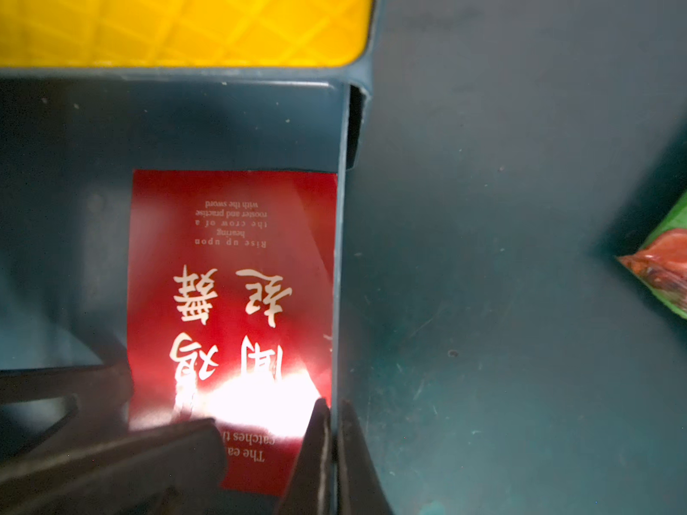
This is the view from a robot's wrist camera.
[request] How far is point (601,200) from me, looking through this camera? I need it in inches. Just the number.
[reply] 6.0
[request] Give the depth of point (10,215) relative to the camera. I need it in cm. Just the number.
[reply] 13.9
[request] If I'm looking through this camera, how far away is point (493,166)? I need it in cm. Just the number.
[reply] 15.1
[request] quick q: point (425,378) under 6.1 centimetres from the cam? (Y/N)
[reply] N
